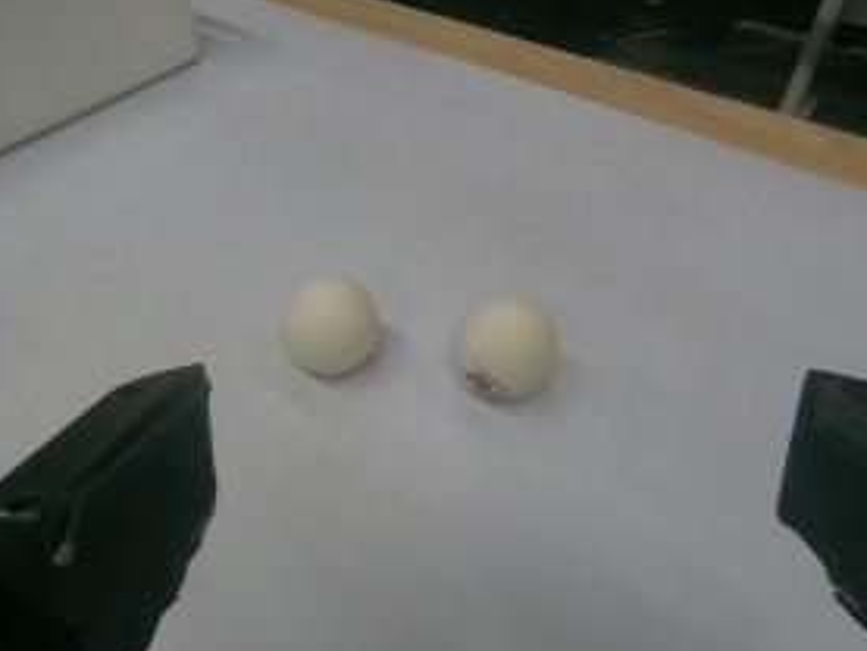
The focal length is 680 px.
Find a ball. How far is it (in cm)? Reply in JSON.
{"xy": [505, 330], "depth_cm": 24.8}
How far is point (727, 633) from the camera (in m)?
0.21
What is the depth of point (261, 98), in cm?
44.2
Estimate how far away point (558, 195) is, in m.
0.37
